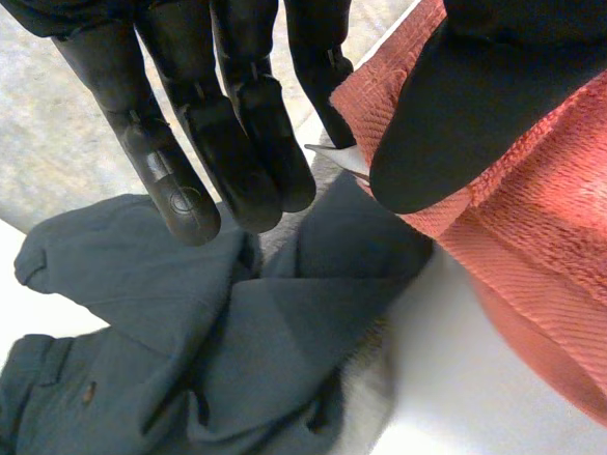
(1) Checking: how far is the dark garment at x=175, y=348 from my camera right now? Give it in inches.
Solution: About 8.0 inches.
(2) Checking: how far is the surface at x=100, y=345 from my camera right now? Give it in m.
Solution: About 0.333 metres.
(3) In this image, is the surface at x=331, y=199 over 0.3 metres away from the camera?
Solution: No.
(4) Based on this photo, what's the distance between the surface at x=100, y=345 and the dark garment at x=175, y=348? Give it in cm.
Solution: About 17.1 centimetres.
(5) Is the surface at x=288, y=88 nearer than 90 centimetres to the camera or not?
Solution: Yes.
